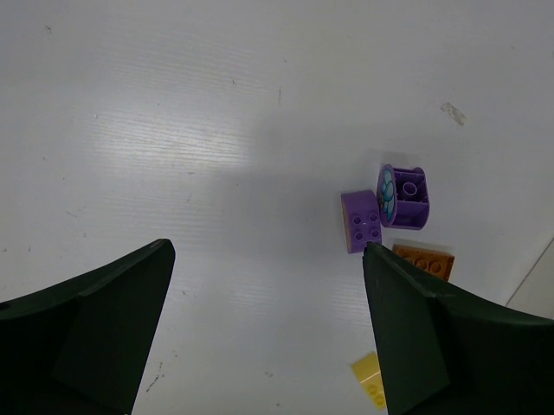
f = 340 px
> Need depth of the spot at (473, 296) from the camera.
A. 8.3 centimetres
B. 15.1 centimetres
A
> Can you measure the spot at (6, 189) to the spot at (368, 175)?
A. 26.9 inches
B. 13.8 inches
B
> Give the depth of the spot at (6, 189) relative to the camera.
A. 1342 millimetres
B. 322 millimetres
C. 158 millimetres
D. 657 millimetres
B
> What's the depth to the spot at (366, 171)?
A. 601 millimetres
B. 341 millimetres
B
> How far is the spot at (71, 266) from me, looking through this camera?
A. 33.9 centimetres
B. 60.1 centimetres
A
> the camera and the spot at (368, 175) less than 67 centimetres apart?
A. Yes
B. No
A
